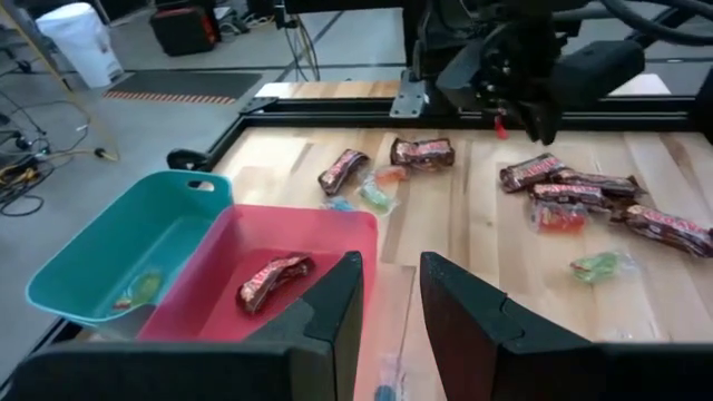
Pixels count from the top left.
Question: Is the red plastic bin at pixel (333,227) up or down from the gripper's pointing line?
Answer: Down

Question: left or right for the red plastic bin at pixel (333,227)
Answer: Left

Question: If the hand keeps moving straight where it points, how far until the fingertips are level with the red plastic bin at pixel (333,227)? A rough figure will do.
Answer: 0.28m

